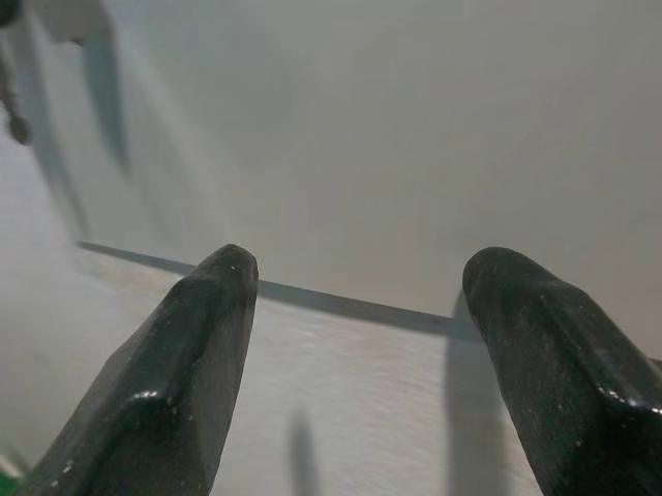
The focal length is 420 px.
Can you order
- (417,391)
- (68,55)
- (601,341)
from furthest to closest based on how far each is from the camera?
(68,55) > (417,391) > (601,341)

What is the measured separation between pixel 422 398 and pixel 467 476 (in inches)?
1.35

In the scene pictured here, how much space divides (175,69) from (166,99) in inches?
0.51

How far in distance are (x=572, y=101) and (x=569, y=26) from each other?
0.53 inches

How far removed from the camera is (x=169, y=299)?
7.2 centimetres

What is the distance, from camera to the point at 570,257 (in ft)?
0.305

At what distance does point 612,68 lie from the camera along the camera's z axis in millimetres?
76

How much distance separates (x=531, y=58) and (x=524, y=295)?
46 millimetres

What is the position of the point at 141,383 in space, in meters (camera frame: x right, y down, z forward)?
(-0.026, 0.019, 0.057)

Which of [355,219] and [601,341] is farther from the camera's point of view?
[355,219]

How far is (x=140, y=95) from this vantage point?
0.501 feet

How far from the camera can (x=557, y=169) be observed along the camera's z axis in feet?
0.286

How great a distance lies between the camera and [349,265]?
0.133m

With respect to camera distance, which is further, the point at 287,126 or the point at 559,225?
the point at 287,126

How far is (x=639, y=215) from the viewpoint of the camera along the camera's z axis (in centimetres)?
8.2

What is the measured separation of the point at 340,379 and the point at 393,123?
0.343ft

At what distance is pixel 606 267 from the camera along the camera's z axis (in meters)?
0.089

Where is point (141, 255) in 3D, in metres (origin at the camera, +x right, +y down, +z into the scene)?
(-0.097, 0.006, 0.213)

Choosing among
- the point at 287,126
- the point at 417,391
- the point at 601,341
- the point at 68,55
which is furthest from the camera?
the point at 68,55

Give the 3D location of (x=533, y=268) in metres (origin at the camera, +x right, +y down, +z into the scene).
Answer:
(0.042, 0.005, 0.086)

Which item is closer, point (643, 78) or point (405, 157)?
point (643, 78)

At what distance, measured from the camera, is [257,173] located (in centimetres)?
13.6

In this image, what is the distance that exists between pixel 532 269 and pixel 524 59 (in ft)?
0.137
